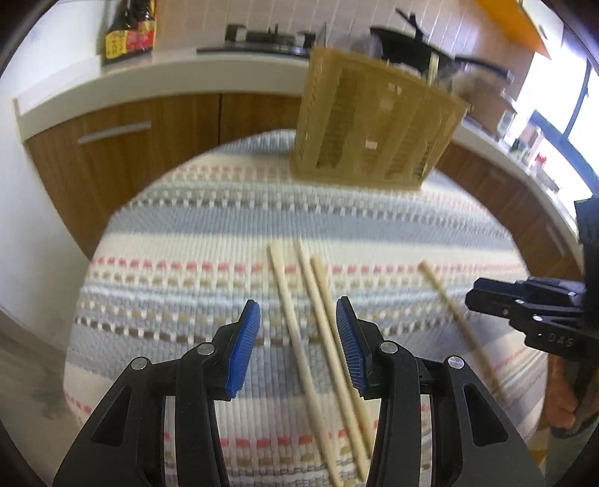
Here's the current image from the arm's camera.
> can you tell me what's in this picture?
a gripper with blue-tipped fingers is over a striped cloth with chopsticks and a tan slotted basket on it, in a kitchen with wooden cabinets, and another black device is held at the right.
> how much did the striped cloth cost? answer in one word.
unknown
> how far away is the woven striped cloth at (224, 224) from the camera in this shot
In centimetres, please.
19.4 centimeters
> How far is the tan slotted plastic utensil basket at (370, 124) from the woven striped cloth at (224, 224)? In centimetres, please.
16.8 centimeters
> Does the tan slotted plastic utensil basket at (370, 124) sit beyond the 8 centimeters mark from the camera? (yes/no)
yes
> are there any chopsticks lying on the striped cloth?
yes, there are some light-colored chopsticks lying on it.
